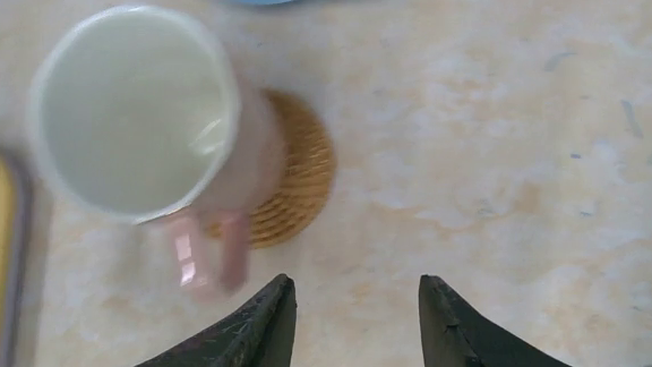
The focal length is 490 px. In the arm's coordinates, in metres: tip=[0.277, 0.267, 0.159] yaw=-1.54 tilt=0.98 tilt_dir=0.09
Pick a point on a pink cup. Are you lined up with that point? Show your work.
Pink cup: at (157, 136)
Where the gripper would land if lowered vertically: (388, 277)
Offset right in the image ≈ -0.115 m
Offset up in the image ≈ 0.073 m
Image right, in the arm's axes = (cos(yaw), sin(yaw)) = (cos(-1.54), sin(-1.54)) = (0.031, -1.000)
Image up, in the arm's axes = (-sin(yaw), cos(yaw)) = (1.000, 0.031)
Move = offset right * image right + offset up * image up = -0.115 * (0.031, -1.000) + 0.073 * (1.000, 0.031) = (0.069, 0.117) m
Goal = tip + move = (0.277, 0.267) + (0.069, 0.117) = (0.346, 0.384) m
Length of the move = sqrt(0.069^2 + 0.117^2) = 0.136 m
Lined up (within 0.02 m)? 0.136 >= 0.02, so no
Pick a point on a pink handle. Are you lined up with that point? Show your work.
Pink handle: at (183, 227)
Where the gripper would land if lowered vertically: (388, 277)
Offset right in the image ≈ -0.073 m
Offset up in the image ≈ 0.021 m
Image right, in the arm's axes = (cos(yaw), sin(yaw)) = (cos(-1.54), sin(-1.54)) = (0.031, -1.000)
Image up, in the arm's axes = (-sin(yaw), cos(yaw)) = (1.000, 0.031)
Move = offset right * image right + offset up * image up = -0.073 * (0.031, -1.000) + 0.021 * (1.000, 0.031) = (0.019, 0.074) m
Goal = tip + move = (0.277, 0.267) + (0.019, 0.074) = (0.296, 0.341) m
Length of the move = sqrt(0.019^2 + 0.074^2) = 0.076 m
Lined up (within 0.02 m)? 0.076 >= 0.02, so no
